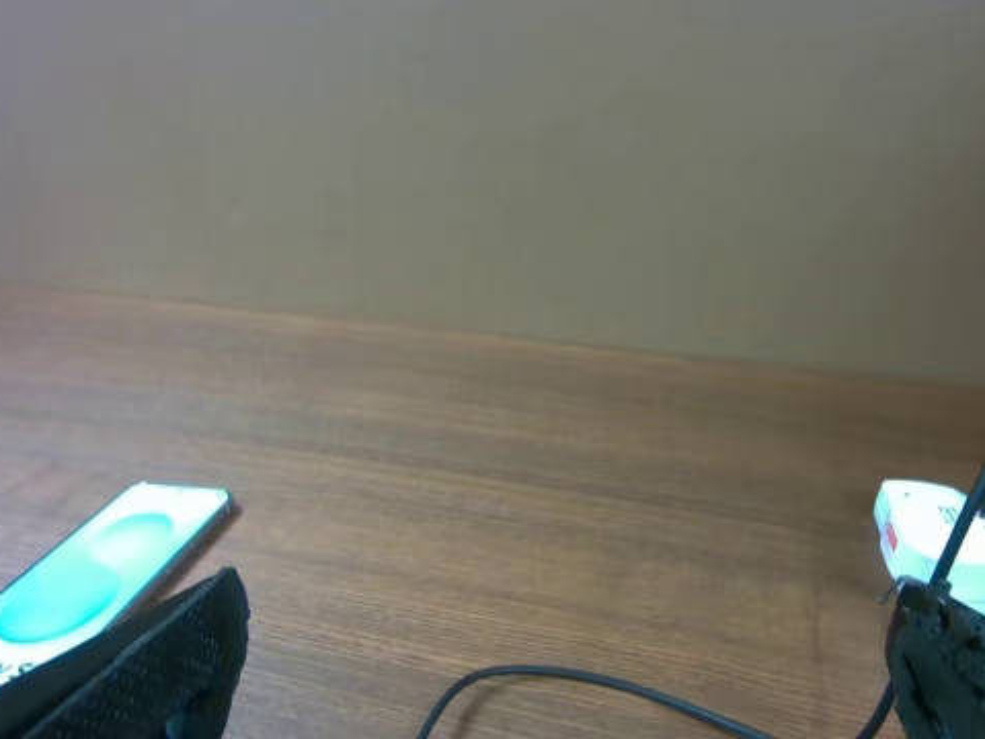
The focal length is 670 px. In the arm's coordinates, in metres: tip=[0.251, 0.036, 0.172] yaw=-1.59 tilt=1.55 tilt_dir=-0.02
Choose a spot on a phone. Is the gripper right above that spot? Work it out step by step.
Phone: at (105, 567)
Where the gripper would land: below the image
Error right in the image ≈ -0.236 m
Error up in the image ≈ 0.192 m
Image right, in the arm's axes = (cos(yaw), sin(yaw)) = (cos(-1.59), sin(-1.59)) = (-0.019, -1.000)
Image up, in the arm's axes = (-sin(yaw), cos(yaw)) = (1.000, -0.019)
Move = error right × image right + error up × image up = -0.236 × (-0.019, -1.000) + 0.192 × (1.000, -0.019) = (0.196, 0.232) m
Goal = tip + move = (0.251, 0.036) + (0.196, 0.232) = (0.447, 0.268) m
Length of the move = √(0.196² + 0.232²) = 0.304 m
Lined up (within 0.02 m)? 0.304 ≥ 0.02, so no
